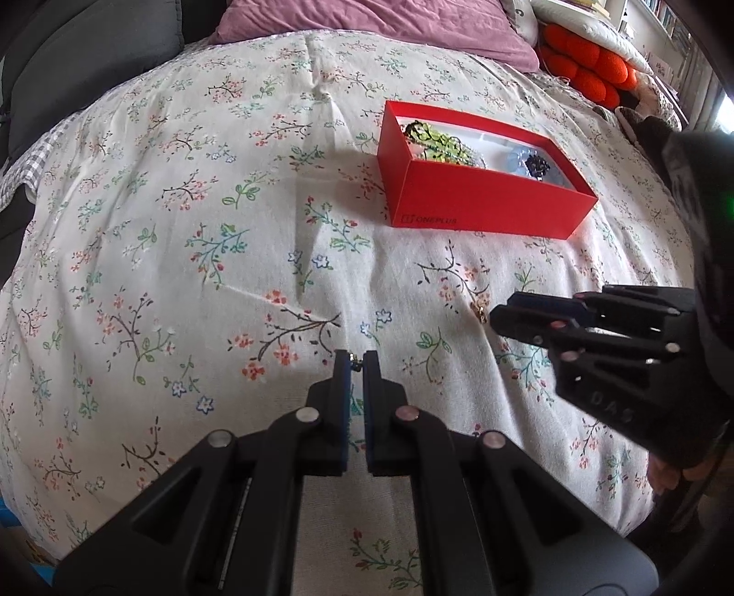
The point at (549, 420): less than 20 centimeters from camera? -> Yes
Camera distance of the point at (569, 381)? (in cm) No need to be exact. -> About 8 centimeters from the camera.
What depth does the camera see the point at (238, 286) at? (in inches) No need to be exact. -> It's roughly 6 inches from the lens.
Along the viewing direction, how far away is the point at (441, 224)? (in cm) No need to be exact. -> Approximately 19 centimeters.
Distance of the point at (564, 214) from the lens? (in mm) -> I'd say 179 millimeters.
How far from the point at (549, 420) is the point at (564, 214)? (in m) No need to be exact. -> 0.16 meters or so.
